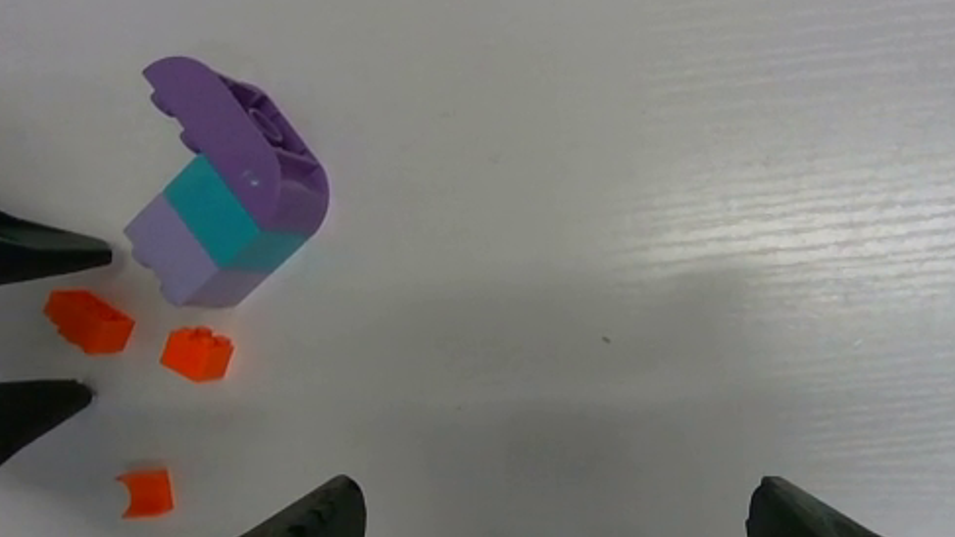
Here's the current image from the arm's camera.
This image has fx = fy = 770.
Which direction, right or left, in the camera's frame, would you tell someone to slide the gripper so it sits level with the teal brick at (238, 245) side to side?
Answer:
left
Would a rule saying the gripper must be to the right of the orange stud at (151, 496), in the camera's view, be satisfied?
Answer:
yes
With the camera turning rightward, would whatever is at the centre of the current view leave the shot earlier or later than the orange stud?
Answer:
later
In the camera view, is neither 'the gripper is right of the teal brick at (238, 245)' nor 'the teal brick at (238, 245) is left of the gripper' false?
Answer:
yes
